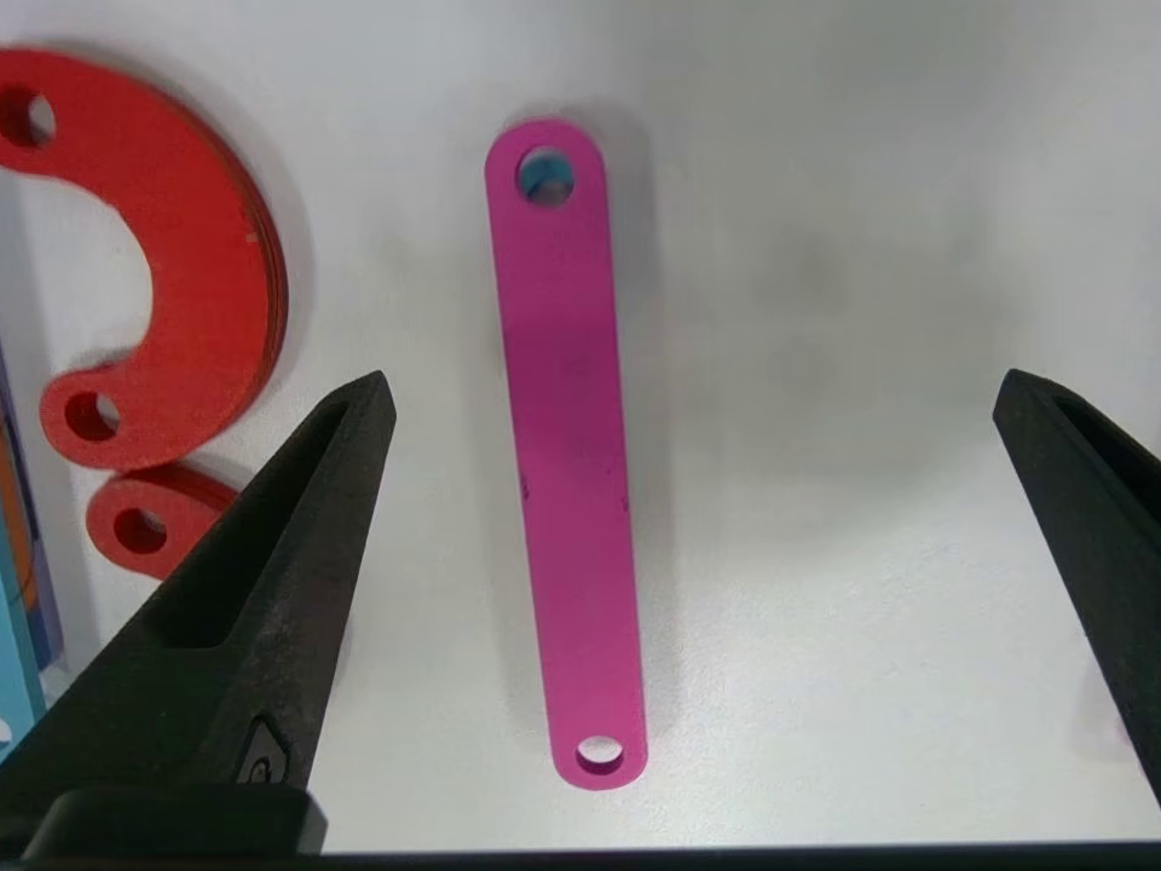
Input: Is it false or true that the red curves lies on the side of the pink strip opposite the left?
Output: false
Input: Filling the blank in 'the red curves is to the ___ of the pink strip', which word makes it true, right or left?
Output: left
